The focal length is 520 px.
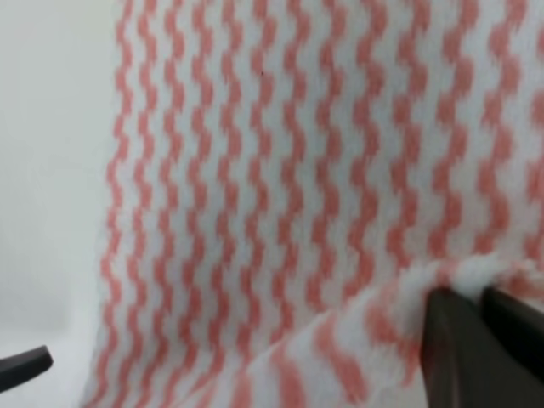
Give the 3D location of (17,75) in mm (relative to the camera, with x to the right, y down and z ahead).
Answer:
(-128, -75, 271)

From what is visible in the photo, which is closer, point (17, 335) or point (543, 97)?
point (543, 97)

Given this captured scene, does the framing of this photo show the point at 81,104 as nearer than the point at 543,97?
No

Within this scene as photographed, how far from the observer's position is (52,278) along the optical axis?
252 mm

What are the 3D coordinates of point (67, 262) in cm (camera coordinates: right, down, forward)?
(-9.3, 2.0, 24.8)

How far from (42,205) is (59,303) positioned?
5.0 cm

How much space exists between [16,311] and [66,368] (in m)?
0.044

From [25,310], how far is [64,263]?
35 millimetres

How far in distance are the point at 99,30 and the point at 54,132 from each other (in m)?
0.054

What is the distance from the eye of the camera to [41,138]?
26.1cm

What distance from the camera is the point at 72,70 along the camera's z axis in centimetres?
25.2

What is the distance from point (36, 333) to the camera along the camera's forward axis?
0.255 metres

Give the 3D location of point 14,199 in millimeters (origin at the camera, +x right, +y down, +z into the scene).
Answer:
(-128, -11, 268)

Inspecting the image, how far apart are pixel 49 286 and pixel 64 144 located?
70 millimetres

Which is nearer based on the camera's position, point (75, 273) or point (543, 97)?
point (543, 97)

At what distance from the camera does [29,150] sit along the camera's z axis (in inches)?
10.40

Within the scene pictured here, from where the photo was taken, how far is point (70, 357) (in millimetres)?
244

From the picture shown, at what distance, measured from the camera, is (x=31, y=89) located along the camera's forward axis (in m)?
0.266

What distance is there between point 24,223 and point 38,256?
20 millimetres

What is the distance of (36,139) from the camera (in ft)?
0.859

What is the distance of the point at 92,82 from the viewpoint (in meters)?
0.245
